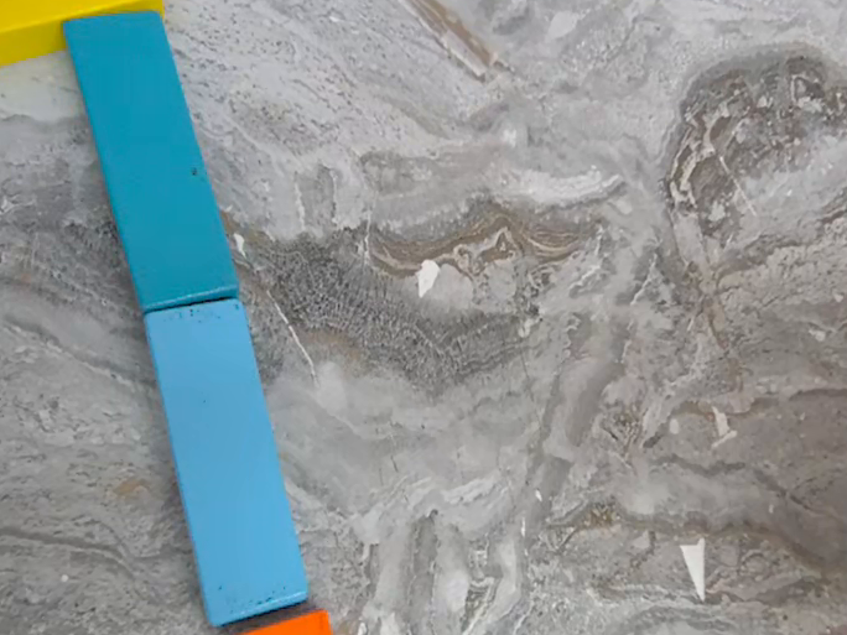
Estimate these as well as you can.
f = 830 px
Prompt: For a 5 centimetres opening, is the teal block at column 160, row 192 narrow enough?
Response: yes

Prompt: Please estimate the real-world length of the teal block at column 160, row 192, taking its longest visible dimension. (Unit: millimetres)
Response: 89 millimetres

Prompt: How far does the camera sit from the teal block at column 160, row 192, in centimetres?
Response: 24.6 centimetres

